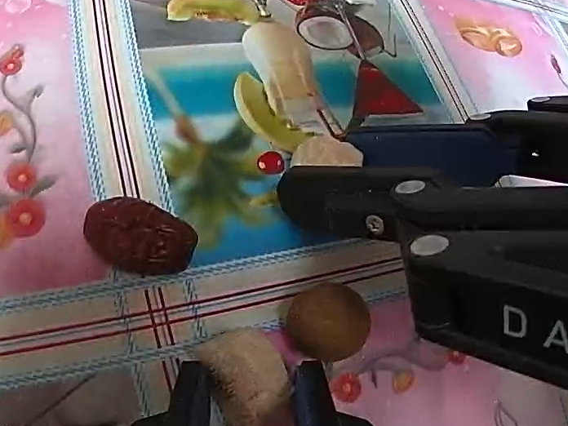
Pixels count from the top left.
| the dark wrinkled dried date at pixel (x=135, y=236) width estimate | 0.018 meters |
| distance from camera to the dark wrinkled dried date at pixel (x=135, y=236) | 0.126 meters |
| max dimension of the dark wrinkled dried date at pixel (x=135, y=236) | 0.030 meters |
